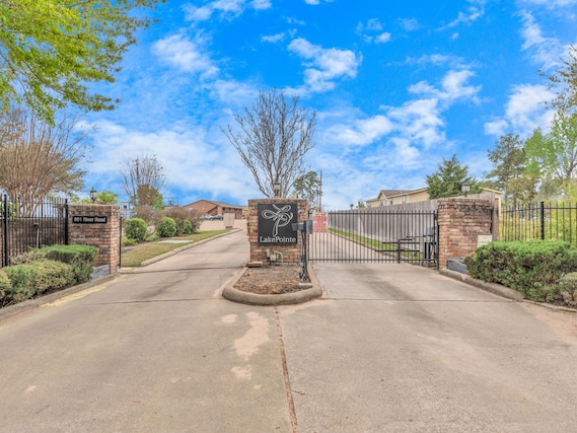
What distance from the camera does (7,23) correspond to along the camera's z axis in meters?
5.46

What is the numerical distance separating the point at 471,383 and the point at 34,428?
141 inches

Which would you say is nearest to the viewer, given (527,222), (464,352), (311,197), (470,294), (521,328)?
(464,352)

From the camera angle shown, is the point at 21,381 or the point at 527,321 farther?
the point at 527,321

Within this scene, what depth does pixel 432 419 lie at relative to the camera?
2522mm

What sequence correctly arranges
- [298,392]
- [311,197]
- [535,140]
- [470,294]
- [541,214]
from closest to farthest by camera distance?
[298,392], [470,294], [541,214], [535,140], [311,197]

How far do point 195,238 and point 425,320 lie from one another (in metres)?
18.2

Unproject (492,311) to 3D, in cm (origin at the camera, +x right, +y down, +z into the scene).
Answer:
(330, 155, 556)

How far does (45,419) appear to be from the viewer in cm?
245

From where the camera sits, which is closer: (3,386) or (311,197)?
(3,386)

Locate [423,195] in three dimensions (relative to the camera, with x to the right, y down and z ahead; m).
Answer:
(15.60, -2.47, 39.49)

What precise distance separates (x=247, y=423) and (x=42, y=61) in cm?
800

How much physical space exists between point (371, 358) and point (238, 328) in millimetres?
1811

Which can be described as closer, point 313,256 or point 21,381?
point 21,381

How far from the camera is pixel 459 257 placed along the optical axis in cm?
944

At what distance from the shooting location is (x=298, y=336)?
422cm

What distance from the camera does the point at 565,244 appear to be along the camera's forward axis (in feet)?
20.6

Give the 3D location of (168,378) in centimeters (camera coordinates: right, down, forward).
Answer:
(-112, 152, 307)

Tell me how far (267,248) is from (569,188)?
11599mm

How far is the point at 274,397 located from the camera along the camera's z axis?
279 cm

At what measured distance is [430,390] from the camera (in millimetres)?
2938

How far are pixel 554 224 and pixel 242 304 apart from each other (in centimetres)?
1101

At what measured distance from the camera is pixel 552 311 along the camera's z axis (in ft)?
18.3
